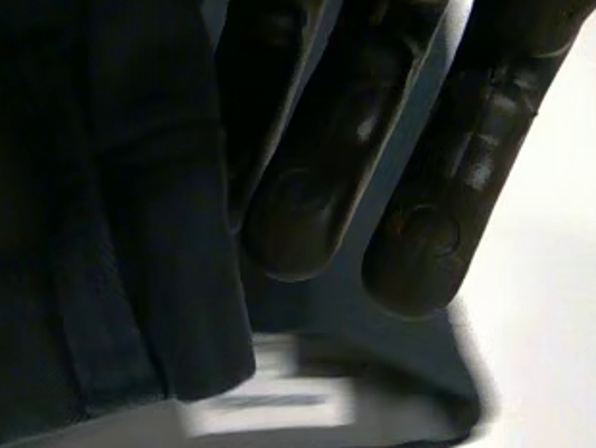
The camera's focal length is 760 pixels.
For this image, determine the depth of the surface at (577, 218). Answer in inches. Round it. 18 inches
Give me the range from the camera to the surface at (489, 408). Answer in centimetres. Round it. 34 centimetres
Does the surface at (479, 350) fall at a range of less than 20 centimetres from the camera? no
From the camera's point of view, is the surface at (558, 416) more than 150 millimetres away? yes
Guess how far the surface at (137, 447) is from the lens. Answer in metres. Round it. 0.21 metres
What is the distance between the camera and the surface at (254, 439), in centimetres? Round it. 24 centimetres
